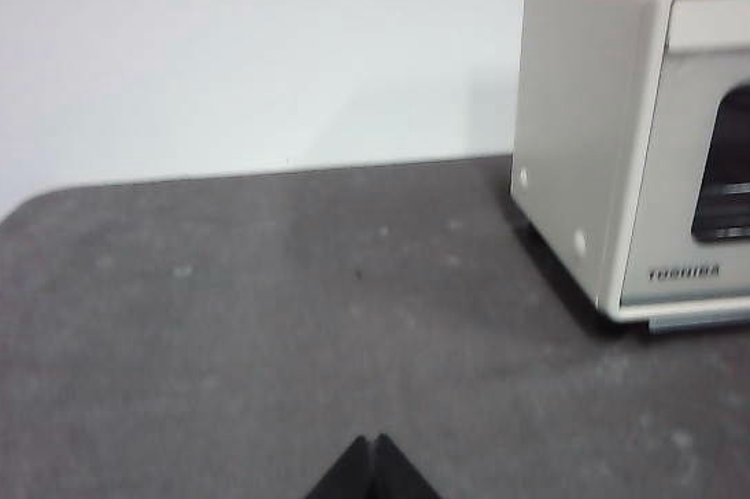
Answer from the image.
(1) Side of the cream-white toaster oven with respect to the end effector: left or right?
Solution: Horizontally, the cream-white toaster oven is offset from the gripper to the right.
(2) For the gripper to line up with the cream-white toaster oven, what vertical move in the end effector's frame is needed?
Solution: Measured in the wrist cam image, the cream-white toaster oven's vertical distance from the end effector's aim line is 0.028 m up.
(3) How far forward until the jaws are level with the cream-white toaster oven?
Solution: To be level with the cream-white toaster oven, the gripper must still advance 0.218 m.
